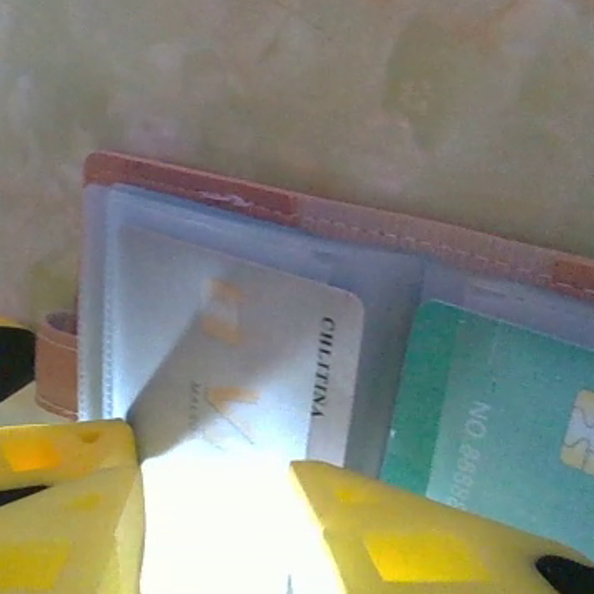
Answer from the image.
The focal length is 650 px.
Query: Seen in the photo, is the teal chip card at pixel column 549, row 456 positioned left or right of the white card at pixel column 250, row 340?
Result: right
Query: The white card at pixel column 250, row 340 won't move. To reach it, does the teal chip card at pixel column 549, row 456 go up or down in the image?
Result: up
